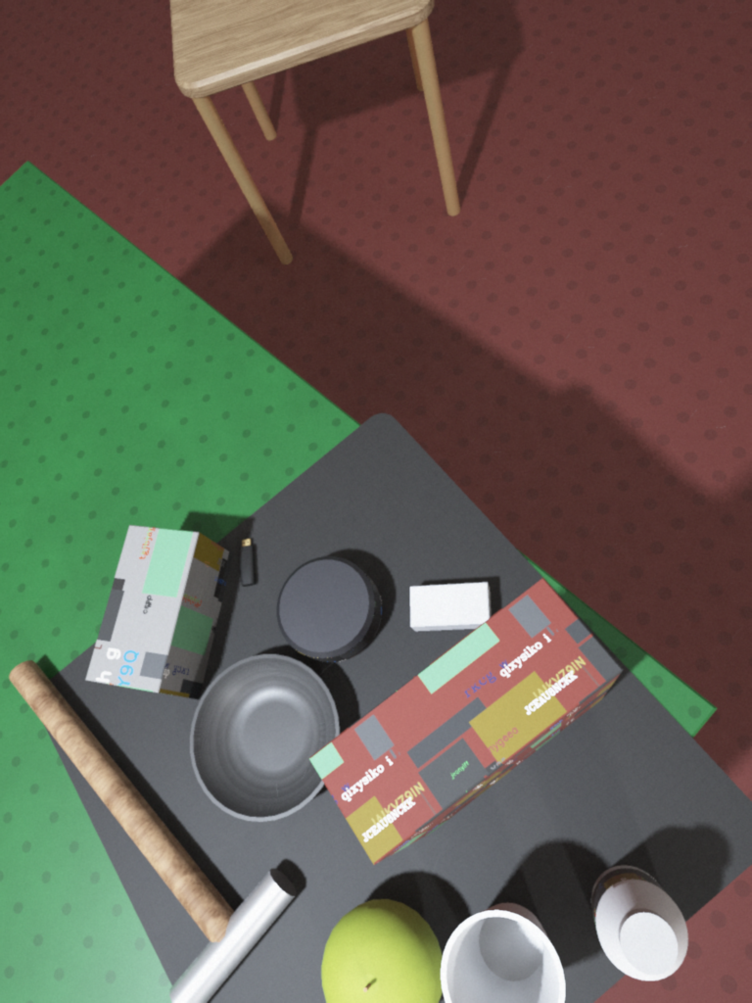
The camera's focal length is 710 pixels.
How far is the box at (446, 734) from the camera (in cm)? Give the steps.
Actual size ≈ 16.1 cm
Edge pixels: (344, 815), (585, 627)
Apparent size = √((585 − 344)² + (815 − 627)²) = 306 px
Depth = focal length × actual size / apparent size = 710 × 16.1 / 306 = 37.4 cm
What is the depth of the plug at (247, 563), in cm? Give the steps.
Actual size ≈ 4.3 cm
Edge pixels: (246, 540), (248, 585)
Apparent size = √((248 − 246)² + (585 − 540)²) = 45 px
Depth = focal length × actual size / apparent size = 710 × 4.3 / 45 = 67.8 cm
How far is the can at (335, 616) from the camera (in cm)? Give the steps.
Actual size ≈ 8.8 cm
Edge pixels: (292, 573), (366, 647)
Apparent size = √((366 − 292)² + (647 − 573)²) = 105 px
Depth = focal length × actual size / apparent size = 710 × 8.8 / 105 = 59.5 cm
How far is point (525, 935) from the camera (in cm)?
50.0
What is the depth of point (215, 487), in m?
0.69
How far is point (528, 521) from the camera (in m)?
1.26
